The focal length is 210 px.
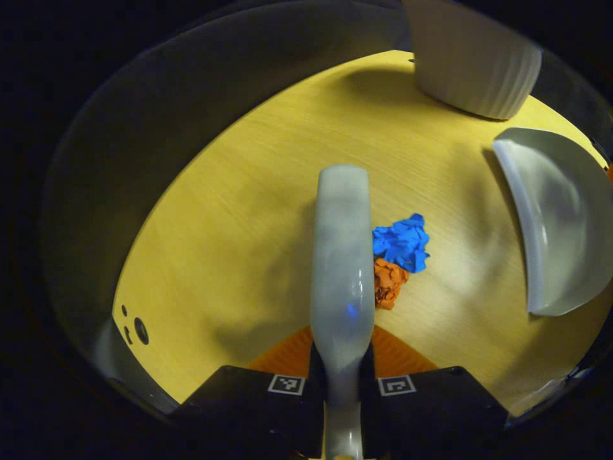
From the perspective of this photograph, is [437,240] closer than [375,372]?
No

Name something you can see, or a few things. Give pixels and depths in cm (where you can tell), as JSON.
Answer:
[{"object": "yellow wooden desktop", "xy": [237, 243], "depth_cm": 18.7}, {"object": "blue paper wad", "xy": [402, 243]}]

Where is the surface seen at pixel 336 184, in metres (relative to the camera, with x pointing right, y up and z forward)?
(0.020, 0.035, 0.135)

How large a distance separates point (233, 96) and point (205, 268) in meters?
0.250

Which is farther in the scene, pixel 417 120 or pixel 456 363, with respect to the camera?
pixel 417 120

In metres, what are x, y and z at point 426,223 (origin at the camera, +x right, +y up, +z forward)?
(0.098, 0.006, 0.147)

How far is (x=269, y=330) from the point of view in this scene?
6.00 inches

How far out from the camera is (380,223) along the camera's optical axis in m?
0.157

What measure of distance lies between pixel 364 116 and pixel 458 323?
0.266m

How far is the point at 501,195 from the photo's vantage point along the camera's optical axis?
13.1 cm

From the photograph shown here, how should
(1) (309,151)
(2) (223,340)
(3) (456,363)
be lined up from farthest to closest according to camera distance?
(1) (309,151), (2) (223,340), (3) (456,363)

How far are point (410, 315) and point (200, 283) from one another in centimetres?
19.8

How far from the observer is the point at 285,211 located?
185 millimetres

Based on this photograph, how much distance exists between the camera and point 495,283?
0.110 metres

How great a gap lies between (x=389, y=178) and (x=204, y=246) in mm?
200

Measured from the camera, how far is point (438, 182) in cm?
15.5

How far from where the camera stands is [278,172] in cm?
20.3

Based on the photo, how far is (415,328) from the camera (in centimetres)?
12.3
